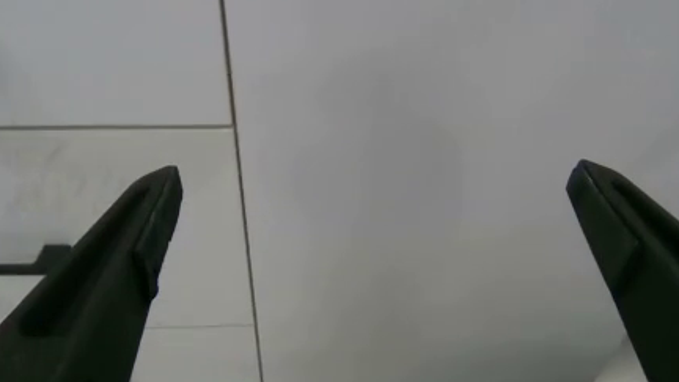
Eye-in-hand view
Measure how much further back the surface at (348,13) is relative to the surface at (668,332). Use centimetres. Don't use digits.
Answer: Twenty centimetres.
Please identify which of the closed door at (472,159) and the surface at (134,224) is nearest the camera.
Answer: The surface at (134,224).
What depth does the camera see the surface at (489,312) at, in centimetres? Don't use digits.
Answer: Forty-eight centimetres.
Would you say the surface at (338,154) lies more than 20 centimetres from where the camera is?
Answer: Yes.
